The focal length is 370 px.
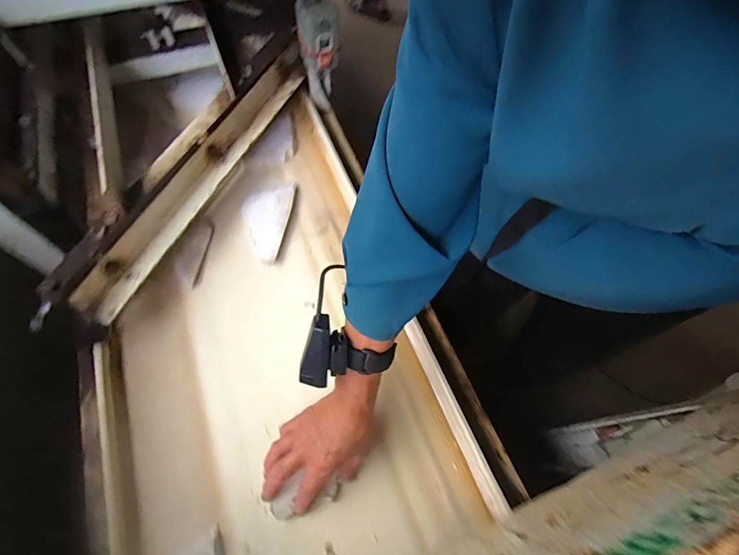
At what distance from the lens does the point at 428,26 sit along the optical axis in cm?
18.7

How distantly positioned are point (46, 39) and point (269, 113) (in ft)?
1.12

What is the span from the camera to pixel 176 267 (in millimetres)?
560

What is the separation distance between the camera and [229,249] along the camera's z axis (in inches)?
23.21

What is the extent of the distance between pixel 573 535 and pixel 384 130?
29.9cm

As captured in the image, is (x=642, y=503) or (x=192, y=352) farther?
(x=192, y=352)

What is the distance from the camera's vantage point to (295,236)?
594 millimetres

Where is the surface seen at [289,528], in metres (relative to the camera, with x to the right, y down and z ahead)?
(-0.095, 0.296, 0.434)

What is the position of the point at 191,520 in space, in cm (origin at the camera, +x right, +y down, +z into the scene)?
(-20.6, 28.2, 42.5)

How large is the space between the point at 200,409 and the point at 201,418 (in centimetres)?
1.2

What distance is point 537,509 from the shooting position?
1.019 ft

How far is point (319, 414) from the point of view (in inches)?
16.57

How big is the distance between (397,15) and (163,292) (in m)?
1.87

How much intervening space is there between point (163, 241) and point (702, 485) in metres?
0.60

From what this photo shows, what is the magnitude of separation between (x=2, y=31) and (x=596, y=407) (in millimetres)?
1398

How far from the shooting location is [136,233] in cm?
51.3

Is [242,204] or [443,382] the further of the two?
[242,204]

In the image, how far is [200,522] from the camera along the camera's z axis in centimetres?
42.5

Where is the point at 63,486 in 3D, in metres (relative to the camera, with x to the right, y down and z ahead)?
(-0.394, 0.269, 0.472)

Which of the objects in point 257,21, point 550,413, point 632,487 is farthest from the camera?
point 550,413

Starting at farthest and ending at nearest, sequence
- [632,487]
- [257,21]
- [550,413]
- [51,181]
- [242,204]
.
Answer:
1. [550,413]
2. [257,21]
3. [242,204]
4. [51,181]
5. [632,487]

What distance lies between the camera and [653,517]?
208 millimetres

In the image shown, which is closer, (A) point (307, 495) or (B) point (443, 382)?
(A) point (307, 495)
